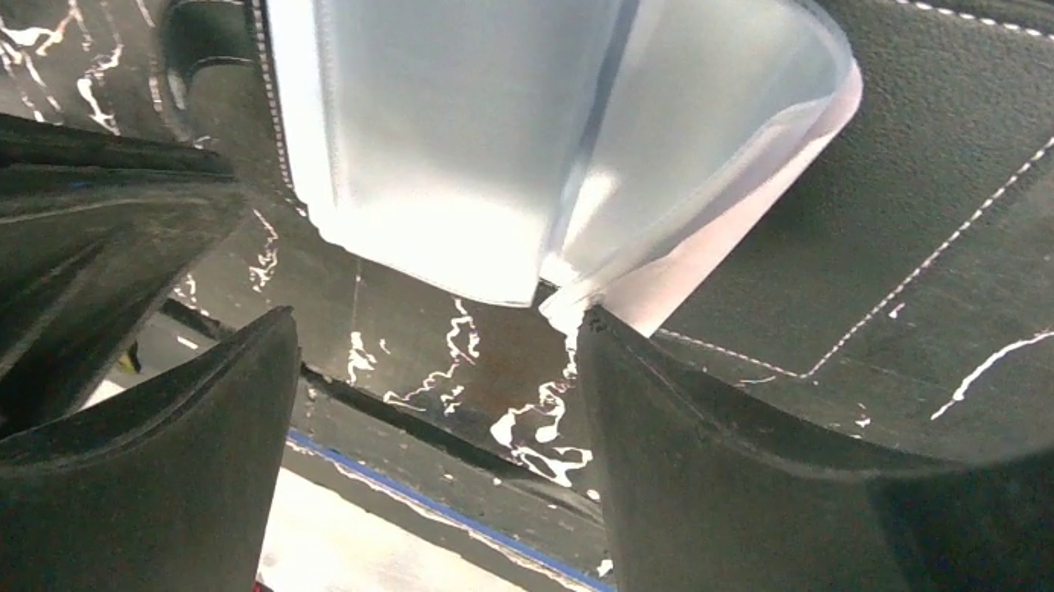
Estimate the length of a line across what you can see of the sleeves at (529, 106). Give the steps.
Physical size ~ 11.6 cm
Edge pixels: (271, 49), (804, 167)
Size in pixels = sqrt((804 - 271)**2 + (167 - 49)**2) = 546 px
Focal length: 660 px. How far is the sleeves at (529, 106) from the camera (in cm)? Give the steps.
Depth = focal length * physical size / size in pixels = 660 * 11.6 / 546 = 14.0 cm
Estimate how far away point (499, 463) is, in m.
0.290
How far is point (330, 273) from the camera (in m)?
0.230
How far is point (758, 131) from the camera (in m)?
0.117
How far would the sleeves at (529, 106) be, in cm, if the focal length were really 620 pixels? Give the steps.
Depth = focal length * physical size / size in pixels = 620 * 11.6 / 546 = 13.2 cm
